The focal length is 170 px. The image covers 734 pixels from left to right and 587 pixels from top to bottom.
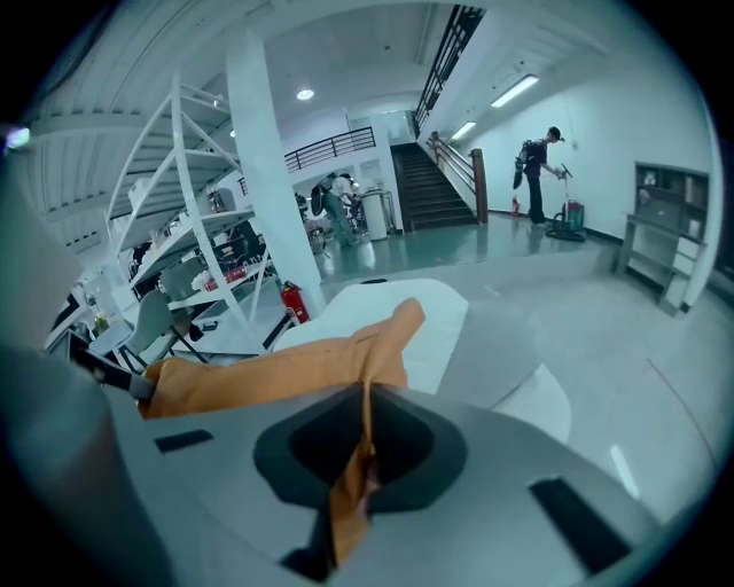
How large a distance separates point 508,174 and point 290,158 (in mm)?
6870

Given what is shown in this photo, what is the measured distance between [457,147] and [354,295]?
20.910 ft

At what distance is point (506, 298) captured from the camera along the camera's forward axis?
114.8 cm

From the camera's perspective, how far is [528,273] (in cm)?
114.3

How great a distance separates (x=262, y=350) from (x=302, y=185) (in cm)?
659.1

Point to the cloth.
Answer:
(265, 373)

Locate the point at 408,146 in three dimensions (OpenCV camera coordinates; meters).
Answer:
(1.376, -5.102, 4.674)

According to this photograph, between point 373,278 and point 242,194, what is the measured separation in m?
6.973

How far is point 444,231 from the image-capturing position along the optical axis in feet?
7.870

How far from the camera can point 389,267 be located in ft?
4.660

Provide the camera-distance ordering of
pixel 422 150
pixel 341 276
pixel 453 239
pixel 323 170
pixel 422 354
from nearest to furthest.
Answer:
pixel 422 354 < pixel 341 276 < pixel 453 239 < pixel 422 150 < pixel 323 170

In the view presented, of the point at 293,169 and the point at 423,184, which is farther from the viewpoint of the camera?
the point at 293,169

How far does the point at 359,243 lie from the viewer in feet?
8.938

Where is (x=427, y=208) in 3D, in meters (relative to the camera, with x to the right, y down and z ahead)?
(1.117, -1.687, 2.968)

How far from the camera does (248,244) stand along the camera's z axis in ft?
9.321

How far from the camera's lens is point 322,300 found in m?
1.433

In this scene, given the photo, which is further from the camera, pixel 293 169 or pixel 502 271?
pixel 293 169

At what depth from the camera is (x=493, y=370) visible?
359mm
